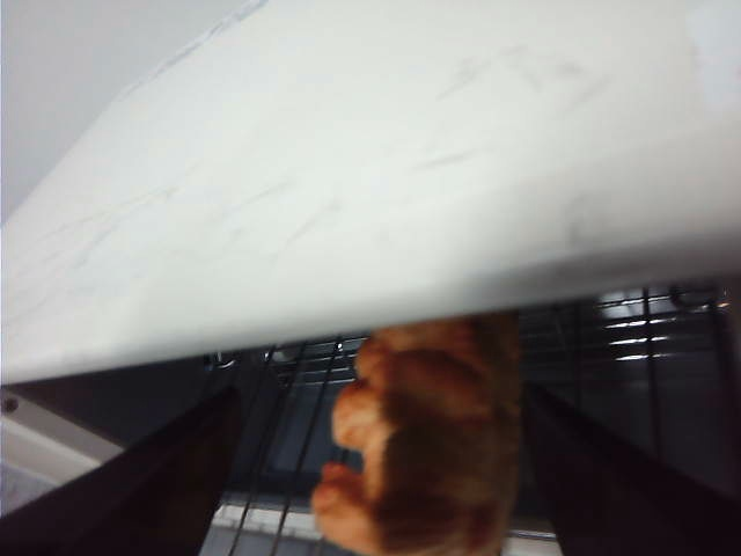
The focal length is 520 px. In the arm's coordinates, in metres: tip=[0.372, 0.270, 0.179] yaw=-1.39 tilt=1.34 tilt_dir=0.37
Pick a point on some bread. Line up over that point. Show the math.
Bread: pixel (423, 453)
Where the gripper would land: (383, 401)
Error right in the picture ≈ 0.002 m
Error up in the picture ≈ -0.007 m
Picture right, in the arm's axes = (cos(yaw), sin(yaw)) = (cos(-1.39), sin(-1.39)) = (0.180, -0.984)
Picture up, in the arm's axes = (-sin(yaw), cos(yaw)) = (0.984, 0.180)
Move = error right × picture right + error up × picture up = 0.002 × (0.180, -0.984) + (-0.007) × (0.984, 0.180) = (-0.007, -0.003) m
New position = tip + move = (0.372, 0.270) + (-0.007, -0.003) = (0.365, 0.267) m
Length of the move = √((-0.007)² + (-0.003)²) = 0.008 m
Already lined up (within 0.02 m)? 0.008 < 0.02, so yes
